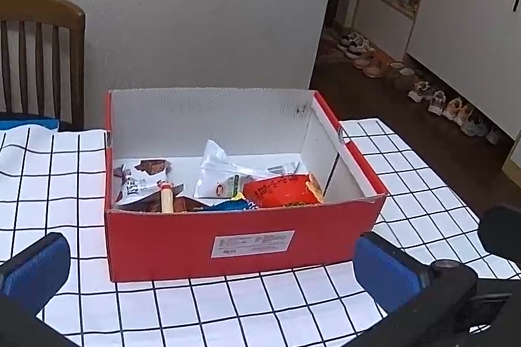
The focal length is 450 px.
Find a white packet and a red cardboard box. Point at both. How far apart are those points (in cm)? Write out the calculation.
White packet: pixel (225, 174), depth ≈ 53.8 cm
Red cardboard box: pixel (247, 239), depth ≈ 41.7 cm
Gap across the image ≈ 5.4 cm
Depth gap = 53.8 - 41.7 = 12.1 cm
Straight-line distance = √(gap across the image² + depth gap²) = √(5.4² + 12.1²) = 13.3 cm
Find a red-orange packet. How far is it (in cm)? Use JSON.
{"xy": [282, 191], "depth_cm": 49.0}
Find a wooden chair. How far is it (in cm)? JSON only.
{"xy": [10, 54], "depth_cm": 114.7}
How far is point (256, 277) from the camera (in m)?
0.456
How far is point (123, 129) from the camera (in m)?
0.564
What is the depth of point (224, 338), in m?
0.390
